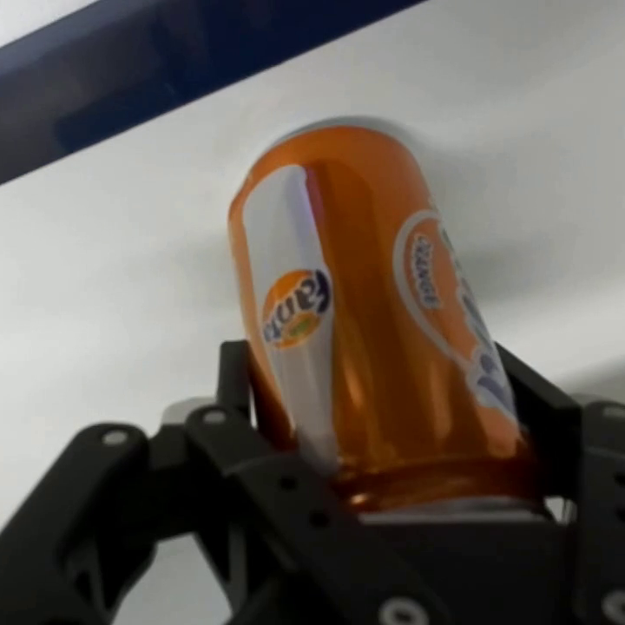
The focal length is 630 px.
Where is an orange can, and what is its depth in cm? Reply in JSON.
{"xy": [384, 396], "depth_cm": 12.5}
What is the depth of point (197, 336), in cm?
22.7
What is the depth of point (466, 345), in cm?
13.5
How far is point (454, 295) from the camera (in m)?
0.14
